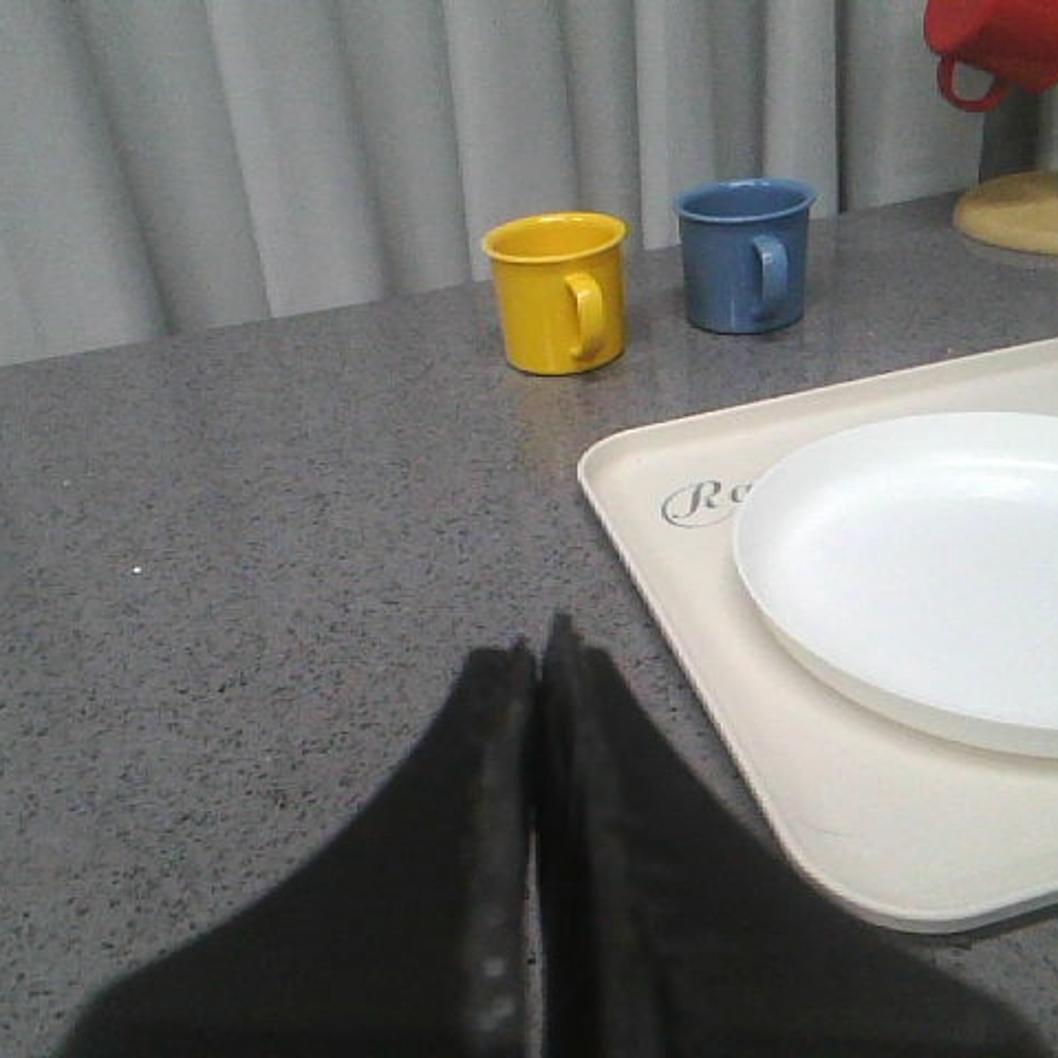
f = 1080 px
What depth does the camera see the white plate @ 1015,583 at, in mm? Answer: 382
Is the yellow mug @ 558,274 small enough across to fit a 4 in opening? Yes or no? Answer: Yes
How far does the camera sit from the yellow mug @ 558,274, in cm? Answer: 55.7
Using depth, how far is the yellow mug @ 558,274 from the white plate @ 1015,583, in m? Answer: 0.275
